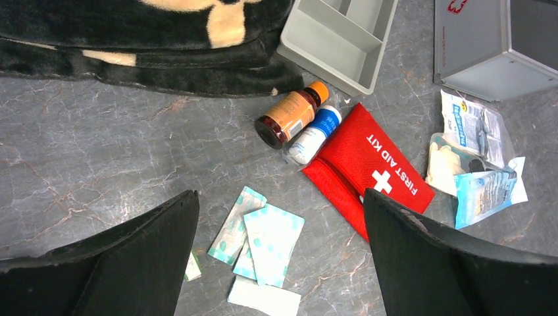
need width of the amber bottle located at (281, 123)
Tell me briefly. I'd estimate 39 mm.
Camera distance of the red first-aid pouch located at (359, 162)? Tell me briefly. Approximately 379 mm.
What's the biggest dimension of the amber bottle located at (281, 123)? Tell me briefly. Roughly 103 mm.
